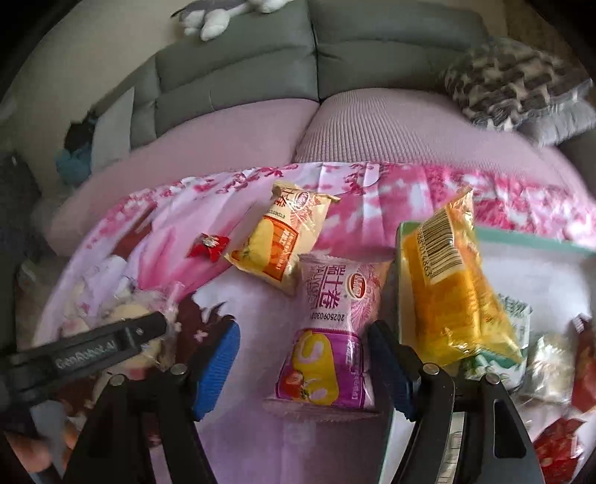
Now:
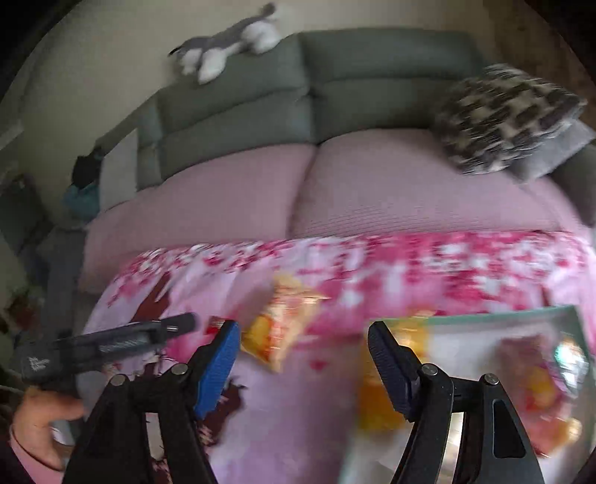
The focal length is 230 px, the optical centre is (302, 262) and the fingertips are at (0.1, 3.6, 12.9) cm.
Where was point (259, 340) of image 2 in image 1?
[260, 250]
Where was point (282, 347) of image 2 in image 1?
[290, 255]
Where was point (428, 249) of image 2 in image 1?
[449, 176]
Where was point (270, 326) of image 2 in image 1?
[274, 231]
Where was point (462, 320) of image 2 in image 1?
[499, 238]
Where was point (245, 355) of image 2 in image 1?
[239, 275]
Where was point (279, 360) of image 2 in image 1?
[284, 272]
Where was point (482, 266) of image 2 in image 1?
[506, 198]
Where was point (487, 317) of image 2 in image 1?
[523, 239]
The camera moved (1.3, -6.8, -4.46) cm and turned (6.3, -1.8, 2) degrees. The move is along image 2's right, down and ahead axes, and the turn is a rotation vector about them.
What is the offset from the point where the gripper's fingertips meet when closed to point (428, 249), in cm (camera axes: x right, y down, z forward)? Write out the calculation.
In image 1: (449, 176)
Lens distortion: too large to triangulate
Depth: about 27.2 cm
Right of the camera: about 16.8 cm
Down from the camera: about -1.7 cm
Offset = (right, down, depth) - fingertips = (16.8, -1.7, 27.2) - (0.1, 3.6, 12.9) = (16.7, -5.3, 14.3) cm
Between the fingers? no
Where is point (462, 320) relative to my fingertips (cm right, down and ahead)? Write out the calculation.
In image 1: (499, 238)
Lens distortion: too large to triangulate
Depth: about 17.7 cm
Right of the camera: about 15.5 cm
Down from the camera: about 5.6 cm
Offset = (right, down, depth) - fingertips = (15.5, 5.6, 17.7) - (0.1, 3.6, 12.9) = (15.4, 2.0, 4.8) cm
Between the fingers? no
